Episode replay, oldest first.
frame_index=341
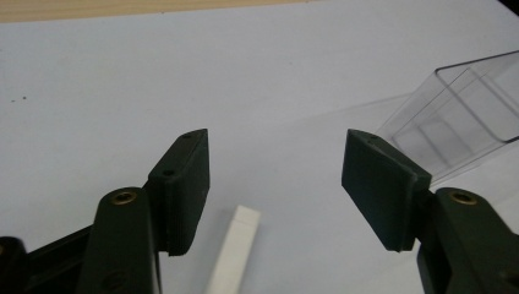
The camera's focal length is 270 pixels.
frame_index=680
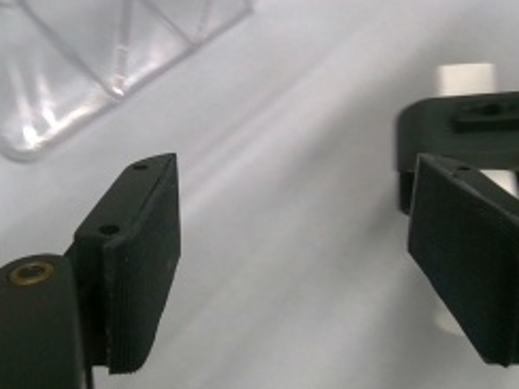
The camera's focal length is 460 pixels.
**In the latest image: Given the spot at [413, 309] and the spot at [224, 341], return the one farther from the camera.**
The spot at [413, 309].

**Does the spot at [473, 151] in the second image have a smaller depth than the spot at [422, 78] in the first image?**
Yes.

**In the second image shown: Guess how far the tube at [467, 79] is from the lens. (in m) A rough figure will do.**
0.17 m.

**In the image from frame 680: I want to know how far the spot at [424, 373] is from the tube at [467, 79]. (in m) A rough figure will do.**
0.11 m.

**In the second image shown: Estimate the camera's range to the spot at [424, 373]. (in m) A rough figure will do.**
0.18 m.

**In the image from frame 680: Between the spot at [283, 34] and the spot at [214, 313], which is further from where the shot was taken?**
The spot at [283, 34].

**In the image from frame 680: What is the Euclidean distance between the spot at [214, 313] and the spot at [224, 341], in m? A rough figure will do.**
0.01 m.

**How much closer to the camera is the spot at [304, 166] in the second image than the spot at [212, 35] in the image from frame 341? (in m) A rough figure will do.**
0.11 m.

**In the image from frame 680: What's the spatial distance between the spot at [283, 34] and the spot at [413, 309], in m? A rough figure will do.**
0.13 m.

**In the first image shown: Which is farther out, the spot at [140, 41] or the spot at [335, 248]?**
The spot at [140, 41].

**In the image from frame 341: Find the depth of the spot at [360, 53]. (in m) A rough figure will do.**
0.34 m.

